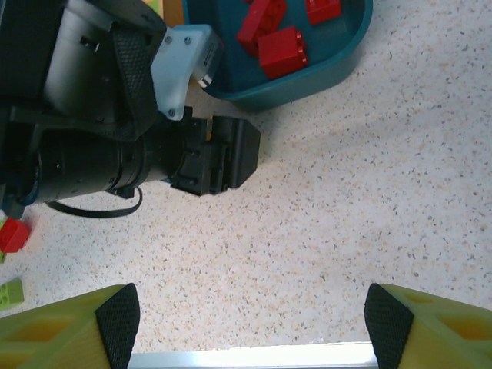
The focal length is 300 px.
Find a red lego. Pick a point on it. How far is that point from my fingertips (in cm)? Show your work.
Where the fingertips would meet: pixel (251, 299), depth ≈ 9.3 cm
Red lego: pixel (282, 48), depth ≈ 28.8 cm
Forward = object depth - fingertip depth = 28.8 - 9.3 = 19.5 cm
Right of the fingertips ≈ 3.3 cm
Down from the fingertips ≈ -16.9 cm
Total distance = √(forward² + right² + down²) = √(19.5² + 3.3² + (-16.9)²) = 26.0 cm
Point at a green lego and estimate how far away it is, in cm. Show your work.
Pixel: (11, 290)
Opposite edges: (9, 282), (12, 307)
Size in the image = √((12 - 9)² + (307 - 282)²) = 25 px
Actual size ≈ 3.3 cm
Depth = focal length × actual size / size in the image = 300 × 3.3 / 25 = 39.6 cm
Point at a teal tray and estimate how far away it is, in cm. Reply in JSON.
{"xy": [241, 84], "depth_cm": 33.5}
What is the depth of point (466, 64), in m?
0.26
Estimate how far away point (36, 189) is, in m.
0.15
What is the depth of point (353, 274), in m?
0.27
